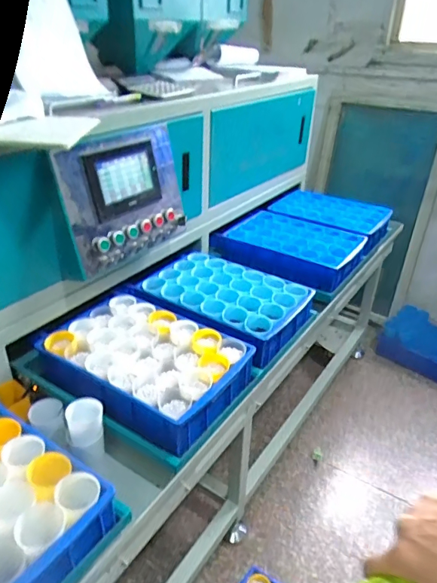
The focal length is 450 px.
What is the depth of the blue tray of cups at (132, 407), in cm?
98.4
